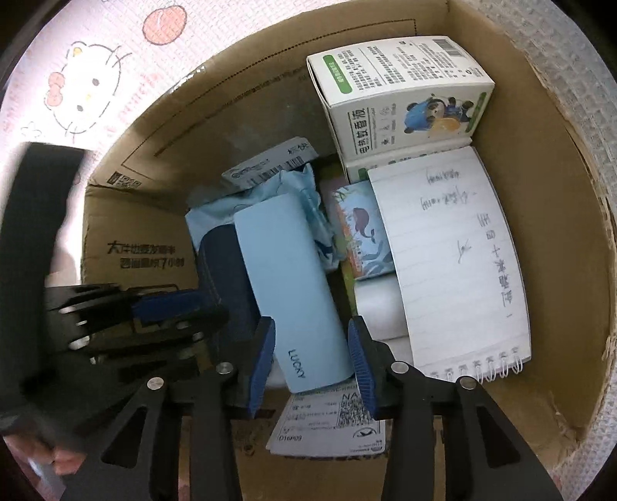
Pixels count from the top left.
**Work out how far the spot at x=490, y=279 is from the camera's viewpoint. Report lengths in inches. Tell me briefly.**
The z-distance from the camera to the spot at x=490, y=279 is 5.0 inches.

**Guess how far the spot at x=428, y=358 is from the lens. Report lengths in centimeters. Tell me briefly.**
Relative to the camera, the spot at x=428, y=358 sits at a depth of 13.6 centimeters.

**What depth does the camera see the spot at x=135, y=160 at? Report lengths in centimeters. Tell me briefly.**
The distance between the lens and the spot at x=135, y=160 is 13.6 centimeters.

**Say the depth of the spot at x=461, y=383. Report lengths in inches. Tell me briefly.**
From the viewpoint of this photo, the spot at x=461, y=383 is 2.4 inches away.

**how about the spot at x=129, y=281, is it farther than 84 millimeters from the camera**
yep

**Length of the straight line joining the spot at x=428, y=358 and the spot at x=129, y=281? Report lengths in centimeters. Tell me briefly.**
The Euclidean distance from the spot at x=428, y=358 to the spot at x=129, y=281 measures 23.7 centimeters.

